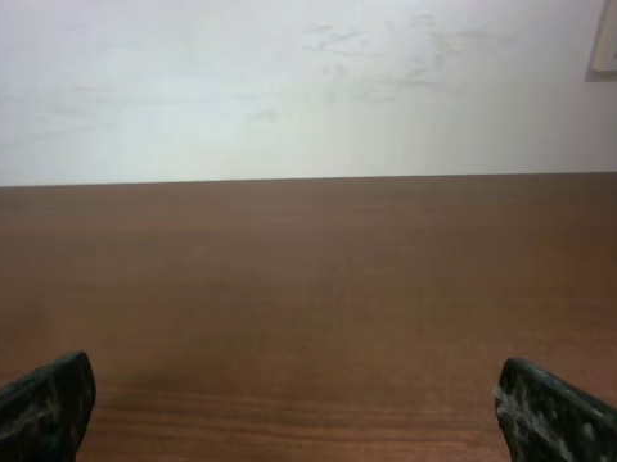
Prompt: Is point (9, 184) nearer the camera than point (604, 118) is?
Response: No.

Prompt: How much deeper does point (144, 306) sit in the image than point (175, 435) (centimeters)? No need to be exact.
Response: 12 centimeters.

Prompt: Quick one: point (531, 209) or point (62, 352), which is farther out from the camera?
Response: Point (531, 209).

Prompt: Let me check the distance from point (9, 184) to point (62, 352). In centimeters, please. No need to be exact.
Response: 46 centimeters.

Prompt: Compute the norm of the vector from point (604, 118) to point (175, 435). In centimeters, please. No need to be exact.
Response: 64 centimeters.

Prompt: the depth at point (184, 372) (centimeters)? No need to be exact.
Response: 32 centimeters.

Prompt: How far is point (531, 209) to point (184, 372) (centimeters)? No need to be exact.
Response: 44 centimeters.

